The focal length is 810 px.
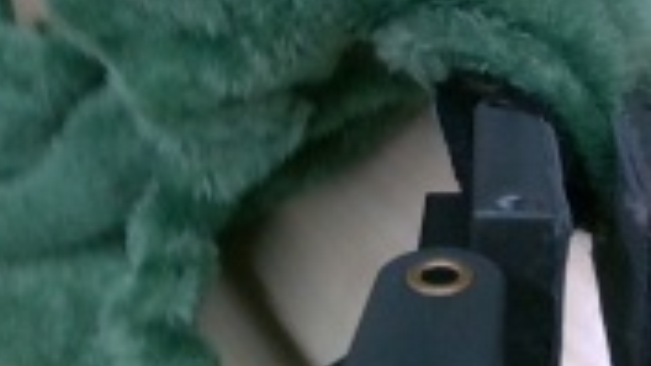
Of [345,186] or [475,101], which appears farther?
[345,186]

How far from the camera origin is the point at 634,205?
7.5 cm

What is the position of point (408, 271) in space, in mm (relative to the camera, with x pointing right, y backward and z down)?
(7, -71, 8)

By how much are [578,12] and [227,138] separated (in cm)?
7.3

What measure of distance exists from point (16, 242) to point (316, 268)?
6.3cm

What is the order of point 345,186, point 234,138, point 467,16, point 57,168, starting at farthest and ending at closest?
point 345,186 > point 57,168 > point 234,138 > point 467,16

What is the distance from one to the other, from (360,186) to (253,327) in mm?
42

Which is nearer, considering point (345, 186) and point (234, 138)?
point (234, 138)

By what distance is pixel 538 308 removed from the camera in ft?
0.244

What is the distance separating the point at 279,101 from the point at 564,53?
0.063 m

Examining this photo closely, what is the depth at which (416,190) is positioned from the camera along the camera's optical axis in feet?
0.662

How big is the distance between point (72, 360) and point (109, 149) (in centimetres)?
4.1

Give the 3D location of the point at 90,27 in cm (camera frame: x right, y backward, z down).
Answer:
(-3.6, -13.5, -2.5)

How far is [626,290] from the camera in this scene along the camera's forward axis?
0.077m

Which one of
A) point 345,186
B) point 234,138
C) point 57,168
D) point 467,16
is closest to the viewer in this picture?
point 467,16

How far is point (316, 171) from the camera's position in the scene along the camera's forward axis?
0.207 m

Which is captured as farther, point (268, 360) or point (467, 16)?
point (268, 360)

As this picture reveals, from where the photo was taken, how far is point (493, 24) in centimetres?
9.3

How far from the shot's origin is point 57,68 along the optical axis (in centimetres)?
19.2

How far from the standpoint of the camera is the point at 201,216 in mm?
162

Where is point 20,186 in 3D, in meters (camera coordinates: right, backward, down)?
(-0.060, -0.179, 0.000)

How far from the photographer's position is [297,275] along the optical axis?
7.88 inches

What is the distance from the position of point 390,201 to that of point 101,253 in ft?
0.218
